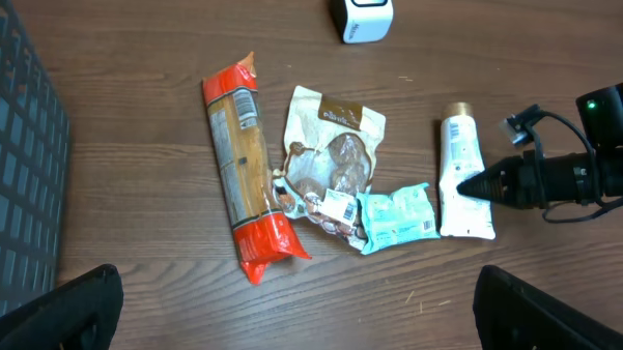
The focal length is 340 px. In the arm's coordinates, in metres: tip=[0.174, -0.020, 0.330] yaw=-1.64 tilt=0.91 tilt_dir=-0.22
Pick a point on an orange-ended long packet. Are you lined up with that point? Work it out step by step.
Orange-ended long packet: pixel (264, 234)
Spot straight below the gripper: (233, 311)
Offset right in the picture ~ 0.026 m
Offset up in the picture ~ 0.082 m
Picture right, in the arm's axes = (cos(yaw), sin(yaw)) = (cos(-1.64), sin(-1.64)) = (-0.069, -0.998)
Picture up, in the arm's axes = (-sin(yaw), cos(yaw)) = (0.998, -0.069)
Move = offset right * picture right + offset up * picture up = 0.026 * (-0.069, -0.998) + 0.082 * (0.998, -0.069) = (0.080, -0.032) m
New position = tip + move = (0.174, -0.020) + (0.080, -0.032) = (0.254, -0.052) m
Distance to move = sqrt(0.080**2 + (-0.032)**2) = 0.086 m
Lined up (within 0.02 m)? 0.086 >= 0.02, so no
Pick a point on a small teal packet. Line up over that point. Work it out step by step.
Small teal packet: pixel (396, 214)
Spot straight below the gripper: (233, 311)
Offset right in the picture ~ 0.207 m
Offset up in the picture ~ 0.124 m
Picture right, in the arm's axes = (cos(yaw), sin(yaw)) = (cos(-1.64), sin(-1.64)) = (-0.069, -0.998)
Picture up, in the arm's axes = (-sin(yaw), cos(yaw)) = (0.998, -0.069)
Move = offset right * picture right + offset up * picture up = 0.207 * (-0.069, -0.998) + 0.124 * (0.998, -0.069) = (0.109, -0.215) m
New position = tip + move = (0.174, -0.020) + (0.109, -0.215) = (0.283, -0.235) m
Distance to move = sqrt(0.109**2 + (-0.215)**2) = 0.241 m
Lined up before moving (within 0.02 m)? 0.241 >= 0.02, so no
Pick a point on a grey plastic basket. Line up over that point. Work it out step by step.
Grey plastic basket: pixel (13, 117)
Spot straight below the gripper: (233, 311)
Offset right in the picture ~ -0.195 m
Offset up in the picture ~ 0.136 m
Picture right, in the arm's axes = (cos(yaw), sin(yaw)) = (cos(-1.64), sin(-1.64)) = (-0.069, -0.998)
Picture up, in the arm's axes = (-sin(yaw), cos(yaw)) = (0.998, -0.069)
Move = offset right * picture right + offset up * picture up = -0.195 * (-0.069, -0.998) + 0.136 * (0.998, -0.069) = (0.149, 0.185) m
New position = tip + move = (0.174, -0.020) + (0.149, 0.185) = (0.323, 0.165) m
Distance to move = sqrt(0.149**2 + 0.185**2) = 0.238 m
Lined up before moving (within 0.02 m)? 0.238 >= 0.02, so no
